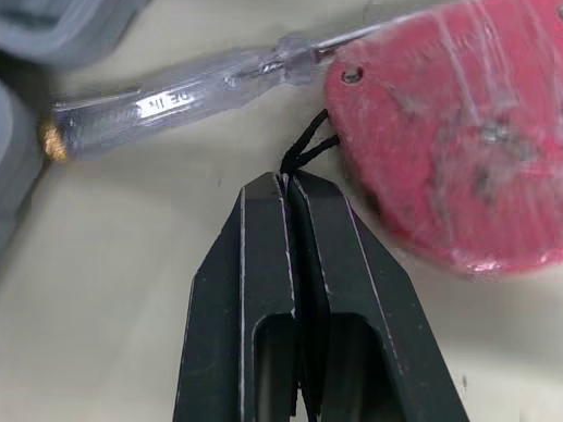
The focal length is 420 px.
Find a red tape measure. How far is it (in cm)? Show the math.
Position in the image: (469, 150)
Opposite edges: (441, 7), (528, 270)
Size in the image = √((528 - 441)² + (270 - 7)²) = 277 px
Physical size ≈ 5.7 cm
Distance from the camera = focal length × physical size / size in the image = 420 × 5.7 / 277 = 8.6 cm
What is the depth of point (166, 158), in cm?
10.5
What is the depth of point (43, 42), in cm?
10.3
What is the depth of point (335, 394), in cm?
6.0
